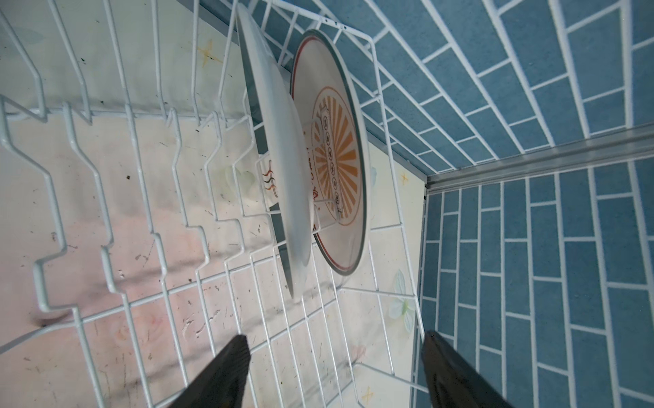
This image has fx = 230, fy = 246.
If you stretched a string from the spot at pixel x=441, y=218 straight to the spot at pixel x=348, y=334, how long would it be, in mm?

Approximately 357mm

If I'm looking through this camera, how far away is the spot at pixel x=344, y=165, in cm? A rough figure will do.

Approximately 21cm

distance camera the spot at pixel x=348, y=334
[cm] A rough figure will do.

Approximately 35cm

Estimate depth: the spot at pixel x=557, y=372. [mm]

Approximately 347mm

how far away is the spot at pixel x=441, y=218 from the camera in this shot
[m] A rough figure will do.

Approximately 0.56m

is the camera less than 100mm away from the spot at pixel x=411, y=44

No

